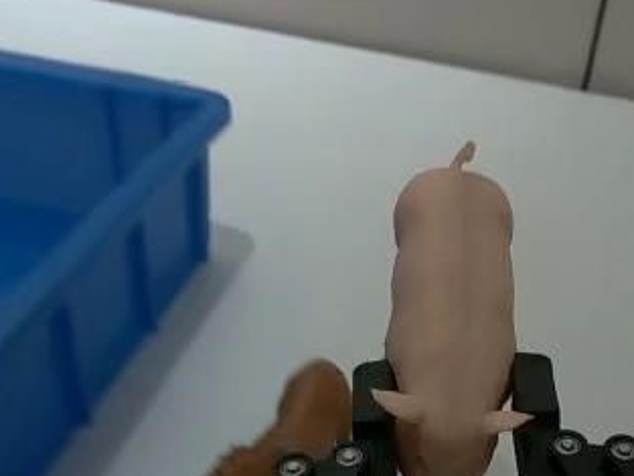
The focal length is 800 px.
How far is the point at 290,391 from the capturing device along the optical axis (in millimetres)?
237

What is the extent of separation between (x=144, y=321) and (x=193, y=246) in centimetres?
4.6

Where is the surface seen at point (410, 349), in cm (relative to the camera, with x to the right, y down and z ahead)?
(2.0, 2.3, 16.6)

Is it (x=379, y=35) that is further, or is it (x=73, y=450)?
(x=379, y=35)

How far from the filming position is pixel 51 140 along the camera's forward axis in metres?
0.368

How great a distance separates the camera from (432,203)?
18.1 cm

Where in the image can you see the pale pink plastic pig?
(448,304)

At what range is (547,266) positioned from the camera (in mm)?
374

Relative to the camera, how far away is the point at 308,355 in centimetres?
32.5

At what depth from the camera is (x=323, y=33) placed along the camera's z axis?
58.4 cm

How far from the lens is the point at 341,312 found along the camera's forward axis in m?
0.346

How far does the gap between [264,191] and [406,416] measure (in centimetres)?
27.0

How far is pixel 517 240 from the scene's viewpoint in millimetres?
392

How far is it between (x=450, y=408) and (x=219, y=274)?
217mm

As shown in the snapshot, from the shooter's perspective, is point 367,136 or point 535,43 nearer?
point 367,136

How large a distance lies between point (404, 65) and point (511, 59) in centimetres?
7.7

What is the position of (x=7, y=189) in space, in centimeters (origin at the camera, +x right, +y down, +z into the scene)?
(-14.2, -2.3, 39.1)

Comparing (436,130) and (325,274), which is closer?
(325,274)
